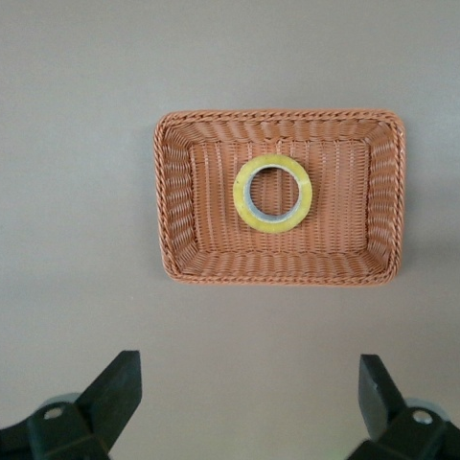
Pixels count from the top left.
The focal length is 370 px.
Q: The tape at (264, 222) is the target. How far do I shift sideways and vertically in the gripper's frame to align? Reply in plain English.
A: The sideways and vertical offset from the gripper's axis to the tape at (264, 222) is 0.5 cm left and 4.6 cm up.
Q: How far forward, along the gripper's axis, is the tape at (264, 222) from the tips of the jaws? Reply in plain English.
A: Counting only the direction the gripper points, the tape at (264, 222) is ahead of the jaw tips by 37.9 cm.
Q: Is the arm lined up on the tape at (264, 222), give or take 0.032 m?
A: No
